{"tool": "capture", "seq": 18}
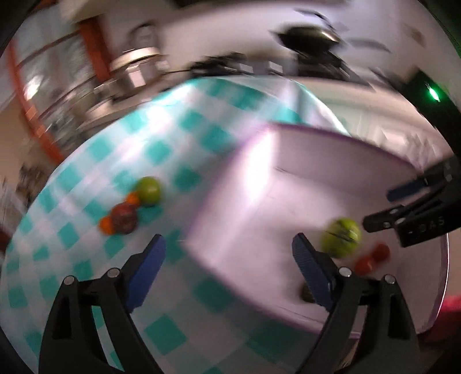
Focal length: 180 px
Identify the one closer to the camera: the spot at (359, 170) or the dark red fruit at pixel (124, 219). The spot at (359, 170).
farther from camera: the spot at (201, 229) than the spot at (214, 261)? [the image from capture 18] No.
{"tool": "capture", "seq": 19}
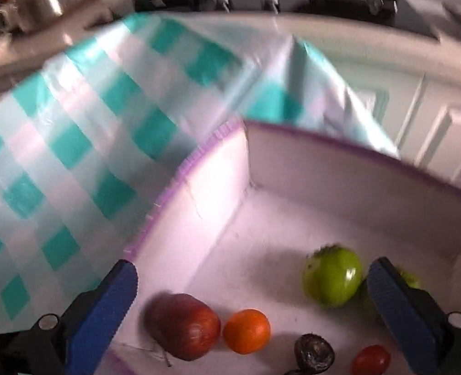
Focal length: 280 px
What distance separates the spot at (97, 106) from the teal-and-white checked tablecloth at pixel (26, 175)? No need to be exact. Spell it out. Sixteen centimetres.
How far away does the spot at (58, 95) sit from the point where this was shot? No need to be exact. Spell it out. Thirty-seven centimetres.
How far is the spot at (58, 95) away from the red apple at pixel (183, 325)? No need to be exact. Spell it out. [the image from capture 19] Thirty-eight centimetres.
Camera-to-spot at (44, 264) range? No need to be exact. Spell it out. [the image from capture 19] Thirty-three centimetres.
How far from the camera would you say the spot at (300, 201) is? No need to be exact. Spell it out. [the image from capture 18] Thirty centimetres.
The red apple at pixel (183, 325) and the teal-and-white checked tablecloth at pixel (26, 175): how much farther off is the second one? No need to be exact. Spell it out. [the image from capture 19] Fourteen centimetres.
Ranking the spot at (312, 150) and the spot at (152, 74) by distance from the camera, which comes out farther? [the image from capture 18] The spot at (152, 74).
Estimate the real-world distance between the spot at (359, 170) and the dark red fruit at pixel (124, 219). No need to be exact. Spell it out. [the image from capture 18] Forty-four centimetres.
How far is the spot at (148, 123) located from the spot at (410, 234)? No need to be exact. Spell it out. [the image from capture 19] Thirty-six centimetres.
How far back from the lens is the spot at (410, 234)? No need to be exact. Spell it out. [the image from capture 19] Twenty-seven centimetres.
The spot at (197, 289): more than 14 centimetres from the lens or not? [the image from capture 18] Yes.
